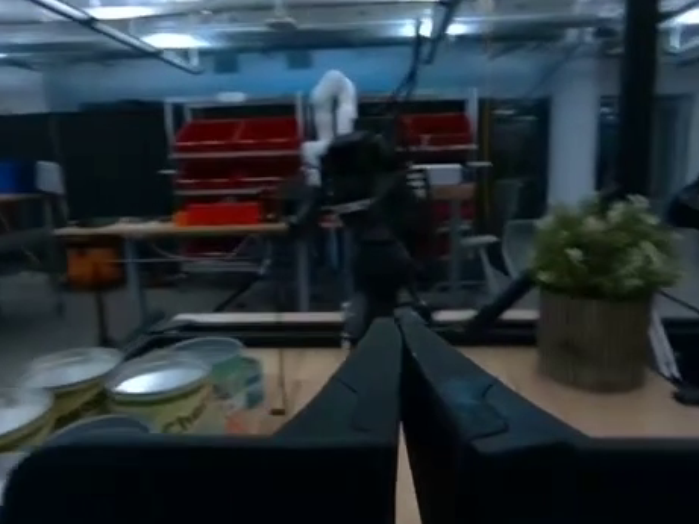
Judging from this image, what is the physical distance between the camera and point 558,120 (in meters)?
4.21

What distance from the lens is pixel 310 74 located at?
4.58 metres

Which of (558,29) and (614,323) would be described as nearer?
(614,323)

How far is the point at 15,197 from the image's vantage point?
11.810ft

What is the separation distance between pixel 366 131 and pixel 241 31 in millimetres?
4254

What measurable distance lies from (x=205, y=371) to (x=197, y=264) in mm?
3746

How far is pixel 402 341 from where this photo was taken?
0.09m

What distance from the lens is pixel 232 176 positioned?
372.5 cm

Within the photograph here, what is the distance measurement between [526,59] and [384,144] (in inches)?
166.93

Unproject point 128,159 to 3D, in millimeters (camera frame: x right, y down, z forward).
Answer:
(-1581, -731, 3533)

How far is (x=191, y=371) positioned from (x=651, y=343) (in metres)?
0.56

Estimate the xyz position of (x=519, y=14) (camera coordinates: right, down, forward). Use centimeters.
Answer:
(142.7, -208.2, 406.4)

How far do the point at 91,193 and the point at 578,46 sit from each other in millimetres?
4094

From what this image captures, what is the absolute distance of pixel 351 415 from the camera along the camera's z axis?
2.51 inches

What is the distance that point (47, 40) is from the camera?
4400 mm

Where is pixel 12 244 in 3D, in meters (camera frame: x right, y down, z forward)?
(-2.424, -0.125, 3.564)

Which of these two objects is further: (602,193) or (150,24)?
(150,24)

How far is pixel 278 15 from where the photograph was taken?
13.448 feet

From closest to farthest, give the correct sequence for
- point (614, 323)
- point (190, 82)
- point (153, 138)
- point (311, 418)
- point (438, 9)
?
point (311, 418)
point (614, 323)
point (153, 138)
point (438, 9)
point (190, 82)

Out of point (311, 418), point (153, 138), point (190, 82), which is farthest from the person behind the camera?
point (190, 82)

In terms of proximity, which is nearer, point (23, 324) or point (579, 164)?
point (23, 324)

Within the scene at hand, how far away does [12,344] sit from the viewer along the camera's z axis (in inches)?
126.80

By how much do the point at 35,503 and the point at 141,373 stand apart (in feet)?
1.10
